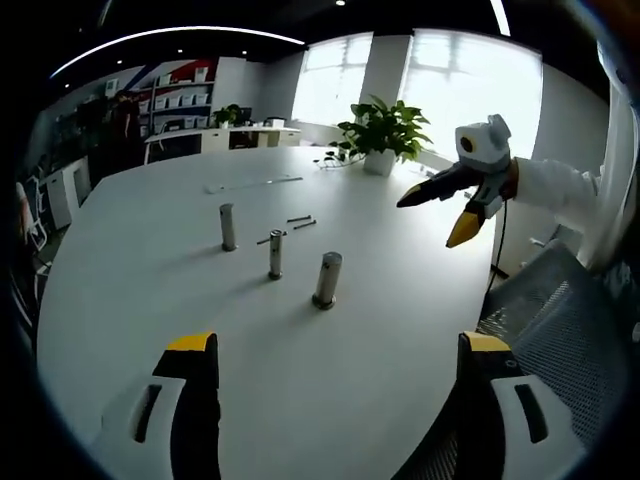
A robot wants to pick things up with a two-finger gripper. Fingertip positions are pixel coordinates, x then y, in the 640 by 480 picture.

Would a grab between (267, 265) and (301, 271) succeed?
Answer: No

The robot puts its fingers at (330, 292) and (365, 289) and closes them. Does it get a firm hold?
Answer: No

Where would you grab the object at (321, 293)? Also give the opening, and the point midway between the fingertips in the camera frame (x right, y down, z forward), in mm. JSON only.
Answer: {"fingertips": [[313, 262], [337, 301]], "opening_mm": 61, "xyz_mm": [-9, 38, 219]}

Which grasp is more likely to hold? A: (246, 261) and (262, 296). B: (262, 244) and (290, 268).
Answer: B

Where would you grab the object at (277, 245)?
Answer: [[261, 255], [290, 256]]

